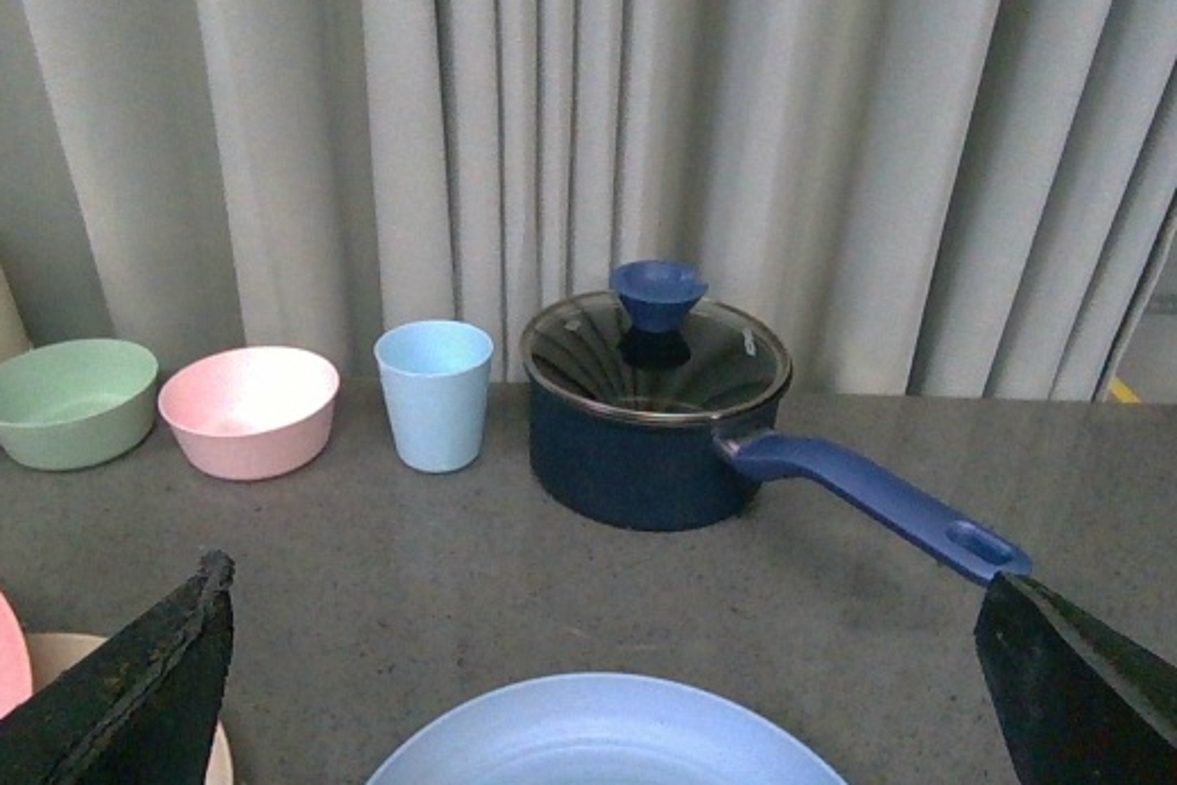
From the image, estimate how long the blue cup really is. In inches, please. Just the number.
4.3

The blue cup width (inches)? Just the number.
2.5

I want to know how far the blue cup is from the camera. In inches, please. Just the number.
25.4

